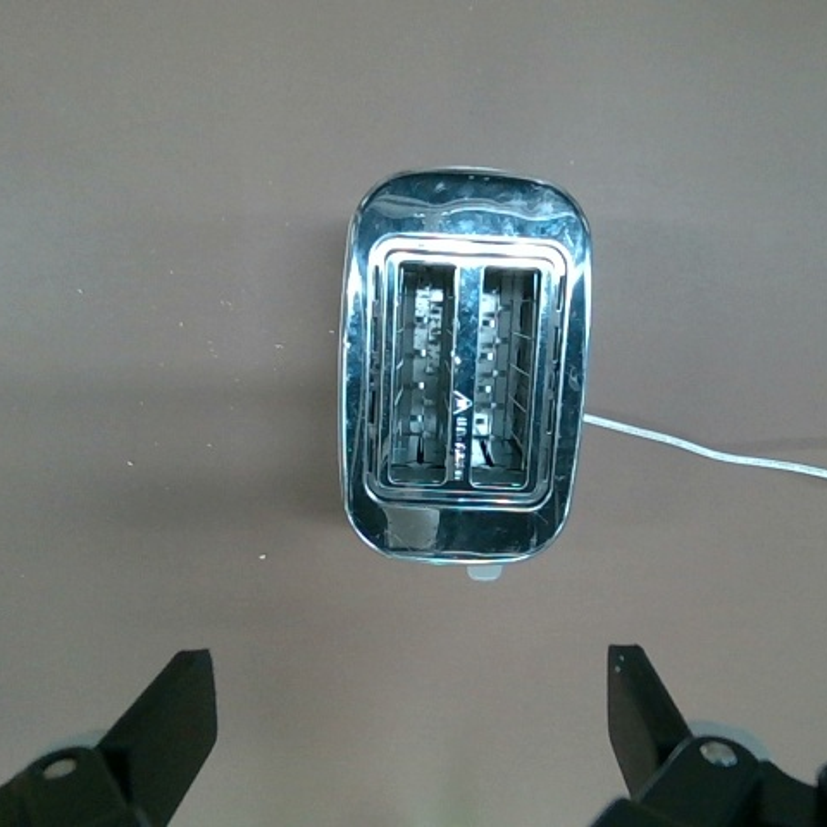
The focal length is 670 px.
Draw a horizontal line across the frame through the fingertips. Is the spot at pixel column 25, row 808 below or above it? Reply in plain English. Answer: The spot at pixel column 25, row 808 appears below the fingertips in the frame.
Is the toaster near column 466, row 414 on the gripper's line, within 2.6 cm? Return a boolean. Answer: False
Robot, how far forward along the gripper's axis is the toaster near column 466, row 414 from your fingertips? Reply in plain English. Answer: Estimated 26.2 cm.
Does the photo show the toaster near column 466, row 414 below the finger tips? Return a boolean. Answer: False.
